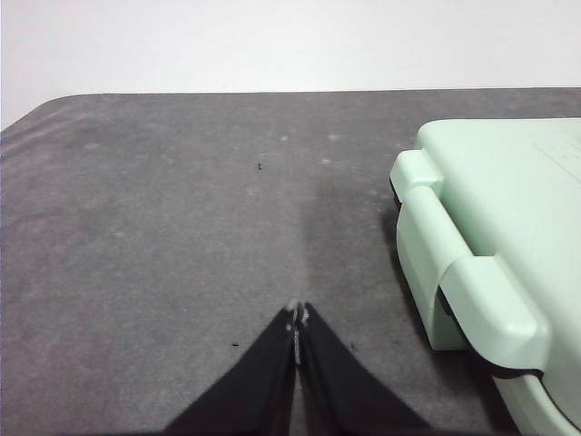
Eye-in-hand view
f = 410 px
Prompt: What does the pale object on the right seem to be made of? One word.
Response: Plastic

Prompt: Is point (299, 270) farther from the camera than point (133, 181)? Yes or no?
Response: No

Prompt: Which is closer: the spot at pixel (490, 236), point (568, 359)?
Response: It looks like point (568, 359) is nearer.

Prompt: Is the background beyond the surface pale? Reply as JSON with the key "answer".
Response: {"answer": "yes"}

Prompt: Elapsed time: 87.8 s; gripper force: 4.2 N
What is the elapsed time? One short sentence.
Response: The elapsed time is 87.8 s.

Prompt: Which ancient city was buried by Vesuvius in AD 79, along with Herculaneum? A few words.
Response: The Roman city of Pompeii

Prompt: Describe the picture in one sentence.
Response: A glossy mint-green object with rounded edges sits at the right of a mostly bare dark grey surface, with a dark gripper at the bottom and a pale background behind.

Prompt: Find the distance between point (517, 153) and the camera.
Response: The depth is 27.6 cm.

